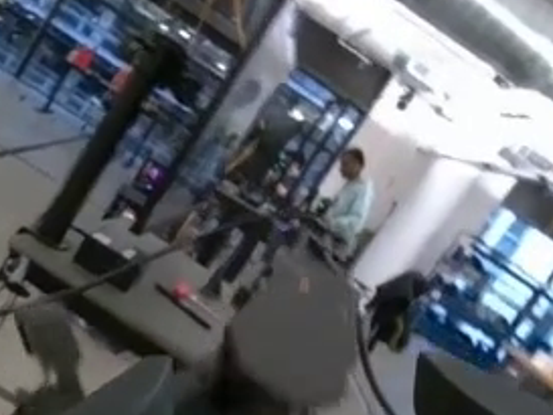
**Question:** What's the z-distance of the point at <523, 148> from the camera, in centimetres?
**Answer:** Roughly 476.5 centimetres

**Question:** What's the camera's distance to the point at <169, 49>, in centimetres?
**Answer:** Roughly 107.2 centimetres

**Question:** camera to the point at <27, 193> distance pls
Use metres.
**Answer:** Roughly 4.628 metres

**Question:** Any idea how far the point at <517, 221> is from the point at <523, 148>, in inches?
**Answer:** Roughly 20.2 inches

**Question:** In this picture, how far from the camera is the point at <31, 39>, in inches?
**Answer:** Roughly 196.2 inches

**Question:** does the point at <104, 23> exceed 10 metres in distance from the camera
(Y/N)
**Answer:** N

